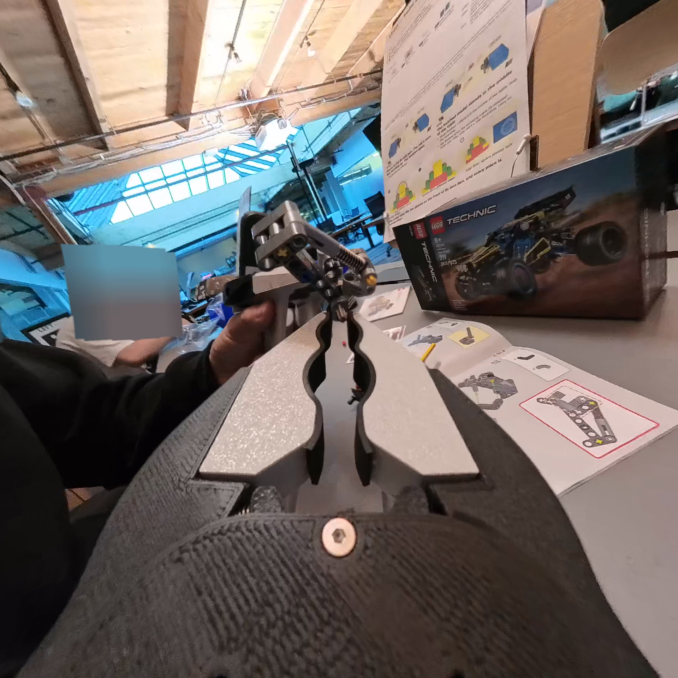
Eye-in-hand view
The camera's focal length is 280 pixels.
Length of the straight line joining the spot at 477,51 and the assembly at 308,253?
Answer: 50.7 cm
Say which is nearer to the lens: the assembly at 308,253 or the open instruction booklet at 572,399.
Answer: the assembly
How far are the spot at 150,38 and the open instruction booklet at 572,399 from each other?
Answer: 491.2 cm
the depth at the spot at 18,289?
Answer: 460.6 cm
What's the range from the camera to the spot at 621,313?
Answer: 25.7 cm
